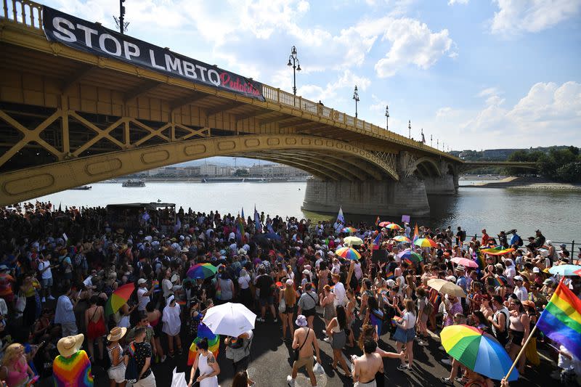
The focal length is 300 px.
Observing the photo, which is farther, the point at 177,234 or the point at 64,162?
the point at 177,234

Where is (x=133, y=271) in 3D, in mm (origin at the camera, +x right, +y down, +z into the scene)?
(-4991, 2478, 9609)

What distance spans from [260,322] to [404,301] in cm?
370

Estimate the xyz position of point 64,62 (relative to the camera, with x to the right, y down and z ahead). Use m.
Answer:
(-6.34, -3.66, 8.45)

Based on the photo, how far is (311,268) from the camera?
10.3m

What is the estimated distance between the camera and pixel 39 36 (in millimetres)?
7418

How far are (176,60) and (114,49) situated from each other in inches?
83.4

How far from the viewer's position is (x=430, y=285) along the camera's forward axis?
6609 mm

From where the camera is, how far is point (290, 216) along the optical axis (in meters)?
36.7

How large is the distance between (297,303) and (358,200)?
30469 mm

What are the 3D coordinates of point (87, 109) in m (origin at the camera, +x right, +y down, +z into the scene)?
(-6.92, -2.87, 10.27)

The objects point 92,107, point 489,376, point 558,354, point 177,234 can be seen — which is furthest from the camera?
point 177,234

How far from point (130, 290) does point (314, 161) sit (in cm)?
2745

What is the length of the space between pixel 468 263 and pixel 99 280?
9662 mm

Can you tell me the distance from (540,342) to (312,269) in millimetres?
5974

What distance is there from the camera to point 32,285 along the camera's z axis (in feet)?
21.7

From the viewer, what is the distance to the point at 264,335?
7.17 metres

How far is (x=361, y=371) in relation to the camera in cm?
420

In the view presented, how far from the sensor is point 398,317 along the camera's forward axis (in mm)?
6074

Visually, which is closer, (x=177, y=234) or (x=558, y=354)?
(x=558, y=354)

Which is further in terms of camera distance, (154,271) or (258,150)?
(258,150)

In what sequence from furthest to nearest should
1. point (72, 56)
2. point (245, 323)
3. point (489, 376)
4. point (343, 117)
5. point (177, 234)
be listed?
point (343, 117)
point (177, 234)
point (72, 56)
point (245, 323)
point (489, 376)

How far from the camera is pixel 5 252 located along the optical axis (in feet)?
33.8
